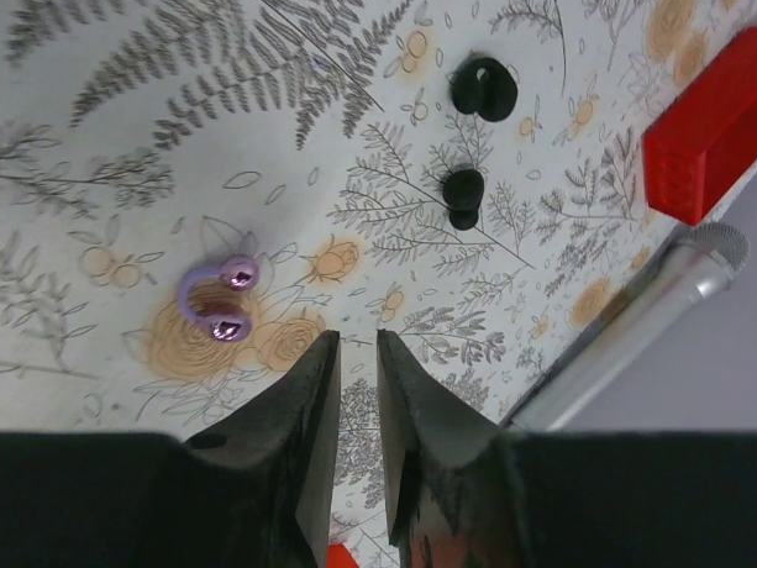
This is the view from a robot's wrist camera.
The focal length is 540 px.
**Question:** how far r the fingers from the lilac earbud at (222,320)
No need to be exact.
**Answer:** 6 cm

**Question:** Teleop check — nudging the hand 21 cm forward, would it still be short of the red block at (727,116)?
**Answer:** no

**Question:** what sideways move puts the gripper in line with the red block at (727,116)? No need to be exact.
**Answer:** right: 20 cm

